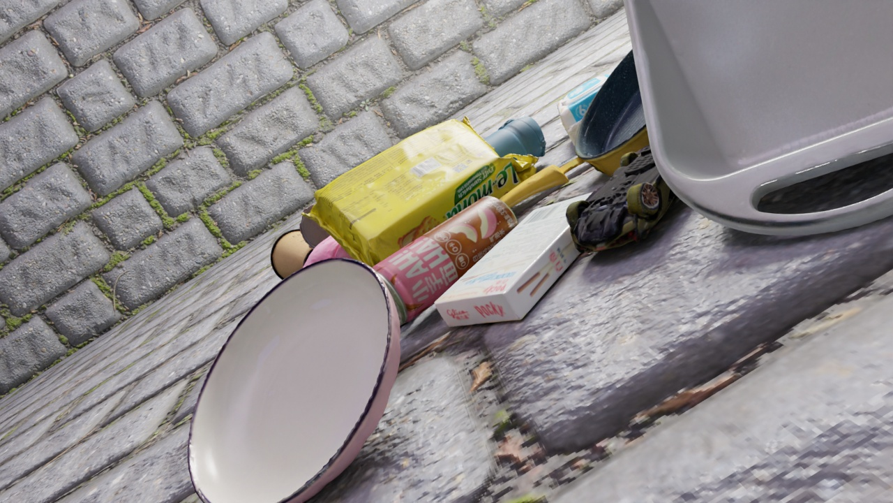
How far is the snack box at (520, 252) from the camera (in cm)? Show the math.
Opposite edges: (447, 325), (588, 194)
Real size ~ 16.0 cm
Size in the image = sqrt((588 - 447)**2 + (325 - 194)**2) = 192 px
Focal length ~ 640 px
Depth = focal length * real size / size in the image = 640 * 16.0 / 192 = 53.3 cm
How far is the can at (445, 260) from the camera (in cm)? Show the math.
Opposite edges: (391, 294), (515, 214)
Real size ~ 13.4 cm
Size in the image = sqrt((515 - 391)**2 + (294 - 214)**2) = 148 px
Depth = focal length * real size / size in the image = 640 * 13.4 / 148 = 57.9 cm
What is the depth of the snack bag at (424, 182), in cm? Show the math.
Opposite edges: (329, 235), (538, 124)
Real size ~ 27.4 cm
Size in the image = sqrt((538 - 329)**2 + (235 - 124)**2) = 237 px
Depth = focal length * real size / size in the image = 640 * 27.4 / 237 = 74.0 cm
